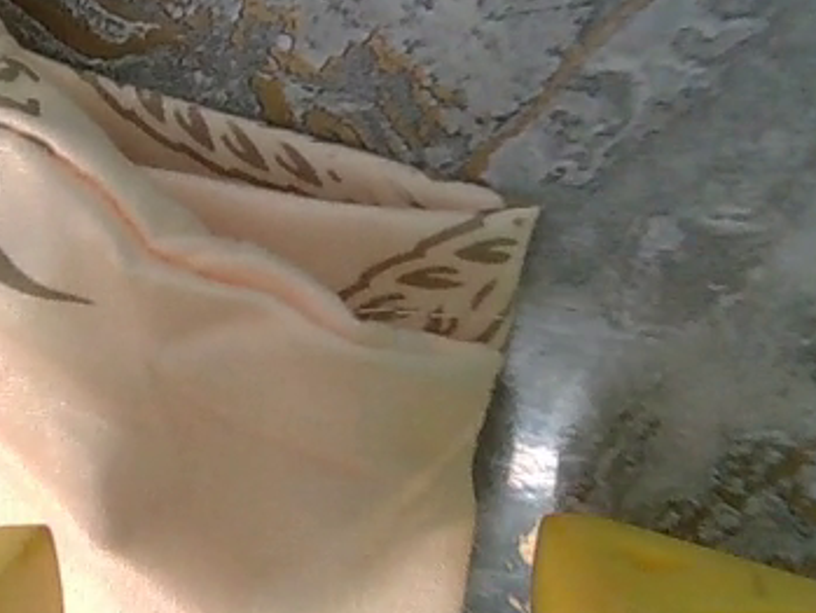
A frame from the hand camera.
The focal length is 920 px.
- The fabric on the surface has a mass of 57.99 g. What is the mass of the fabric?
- The fabric has a mass of 57.99 g.
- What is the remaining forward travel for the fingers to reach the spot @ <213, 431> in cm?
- About 1.0 cm.
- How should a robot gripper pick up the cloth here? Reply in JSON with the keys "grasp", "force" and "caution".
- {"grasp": "pinch a raised fold or a loose edge between the fingers", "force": "gentle but firm enough that the fabric does not slip", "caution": "lift slowly so the folds do not catch or bunch up"}
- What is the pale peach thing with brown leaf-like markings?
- It is a piece of folded fabric with a printed pattern.
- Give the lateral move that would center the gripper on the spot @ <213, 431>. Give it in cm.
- 0.9 cm left.
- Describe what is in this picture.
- A pale, folded piece of cloth with brown printed markings lies on a shiny grey, marbled surface, with two yellow gripper fingers at the bottom edge.
